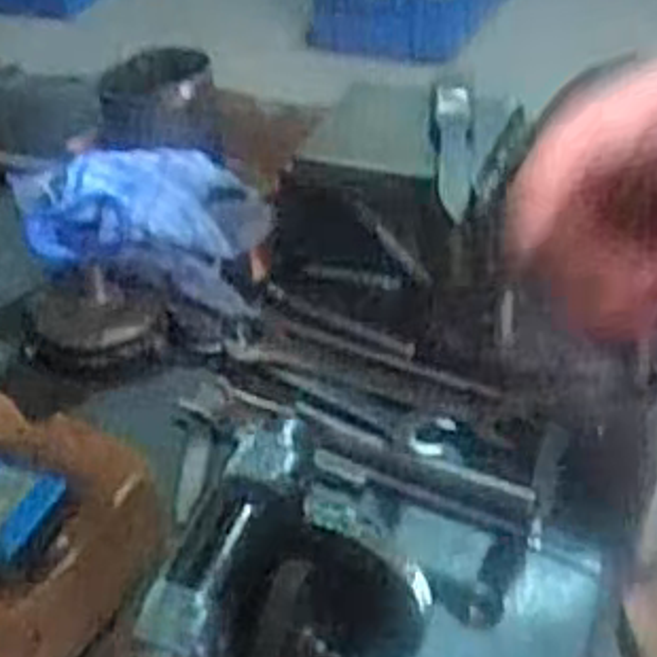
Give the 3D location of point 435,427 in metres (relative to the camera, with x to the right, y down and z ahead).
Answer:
(0.055, 0.051, 0.649)

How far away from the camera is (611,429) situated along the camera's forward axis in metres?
0.66

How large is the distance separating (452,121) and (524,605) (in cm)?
26.6

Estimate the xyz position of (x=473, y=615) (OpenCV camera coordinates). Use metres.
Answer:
(0.053, 0.107, 0.469)

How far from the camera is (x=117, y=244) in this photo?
2.300 ft

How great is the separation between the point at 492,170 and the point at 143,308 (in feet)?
0.72

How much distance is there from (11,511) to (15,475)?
2.2 centimetres

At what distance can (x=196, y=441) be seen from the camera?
2.125 feet

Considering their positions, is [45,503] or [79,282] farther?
[79,282]

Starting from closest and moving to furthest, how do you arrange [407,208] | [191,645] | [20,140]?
[191,645], [407,208], [20,140]

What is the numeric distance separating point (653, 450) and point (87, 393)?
314mm

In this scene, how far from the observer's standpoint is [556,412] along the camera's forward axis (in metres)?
0.66

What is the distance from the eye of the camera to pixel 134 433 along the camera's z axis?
72.1cm

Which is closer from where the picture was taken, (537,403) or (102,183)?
(537,403)

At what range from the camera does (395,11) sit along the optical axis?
9.405 ft

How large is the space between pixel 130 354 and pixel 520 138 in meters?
0.25

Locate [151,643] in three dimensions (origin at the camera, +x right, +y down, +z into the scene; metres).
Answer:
(-0.048, 0.085, 0.330)

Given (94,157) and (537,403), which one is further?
(94,157)

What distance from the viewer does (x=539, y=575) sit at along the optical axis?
581mm

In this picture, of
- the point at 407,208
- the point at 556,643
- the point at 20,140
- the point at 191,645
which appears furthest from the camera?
the point at 20,140

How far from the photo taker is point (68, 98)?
3.297ft

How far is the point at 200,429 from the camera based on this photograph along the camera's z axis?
0.66 metres
